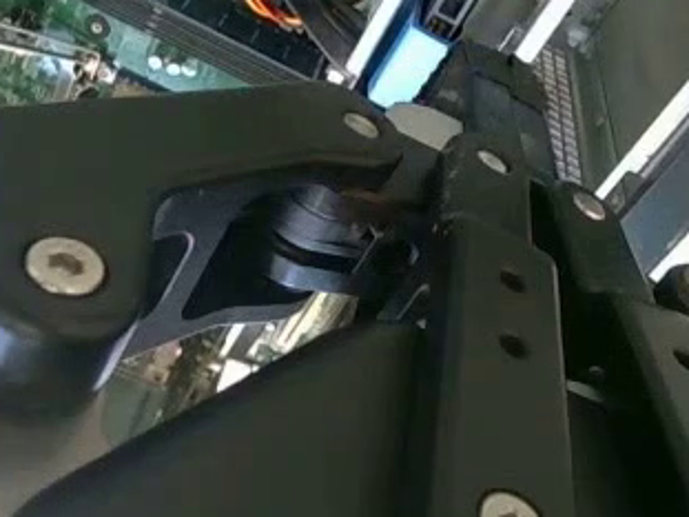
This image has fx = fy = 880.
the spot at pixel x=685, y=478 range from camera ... 8.2 centimeters
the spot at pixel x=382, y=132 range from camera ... 11.7 centimeters
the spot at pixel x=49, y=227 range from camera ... 8.0 centimeters
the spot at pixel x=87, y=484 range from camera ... 6.7 centimeters
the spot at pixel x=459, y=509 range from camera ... 6.8 centimeters
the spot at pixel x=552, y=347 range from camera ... 9.0 centimeters
